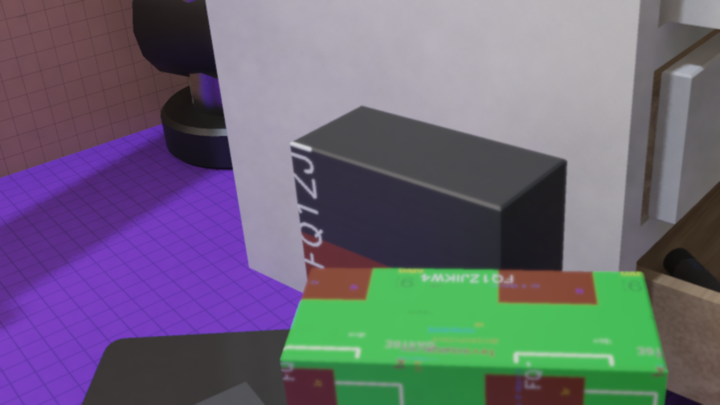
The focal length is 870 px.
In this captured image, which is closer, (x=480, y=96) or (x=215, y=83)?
(x=480, y=96)

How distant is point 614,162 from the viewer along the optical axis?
34.4cm

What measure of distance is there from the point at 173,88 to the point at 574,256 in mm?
493

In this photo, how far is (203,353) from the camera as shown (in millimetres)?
473

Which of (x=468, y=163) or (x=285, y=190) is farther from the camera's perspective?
(x=285, y=190)

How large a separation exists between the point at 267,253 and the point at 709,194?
283 mm

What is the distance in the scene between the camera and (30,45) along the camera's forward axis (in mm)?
688

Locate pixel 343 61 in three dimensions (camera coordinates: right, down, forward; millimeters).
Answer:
(-8, -68, 424)

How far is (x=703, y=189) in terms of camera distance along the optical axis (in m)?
0.382

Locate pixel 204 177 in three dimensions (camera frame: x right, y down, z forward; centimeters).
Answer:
(-12.1, -1.9, 67.9)

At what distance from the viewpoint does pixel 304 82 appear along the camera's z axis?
17.69 inches

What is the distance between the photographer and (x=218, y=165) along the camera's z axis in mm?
683

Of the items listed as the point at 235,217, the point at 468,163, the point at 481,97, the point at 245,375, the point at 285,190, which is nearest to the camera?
the point at 468,163

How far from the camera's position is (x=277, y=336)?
482 mm

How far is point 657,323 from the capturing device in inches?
15.61

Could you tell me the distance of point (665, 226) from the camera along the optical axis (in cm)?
39.4

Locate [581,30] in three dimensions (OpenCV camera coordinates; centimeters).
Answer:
(8.4, -6.5, 33.0)

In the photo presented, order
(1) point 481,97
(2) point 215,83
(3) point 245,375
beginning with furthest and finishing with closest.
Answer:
(2) point 215,83, (3) point 245,375, (1) point 481,97

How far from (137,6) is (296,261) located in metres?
0.278

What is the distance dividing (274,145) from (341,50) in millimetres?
88

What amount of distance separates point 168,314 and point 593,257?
0.265 metres

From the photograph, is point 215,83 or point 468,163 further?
point 215,83

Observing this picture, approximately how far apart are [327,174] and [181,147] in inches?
16.71
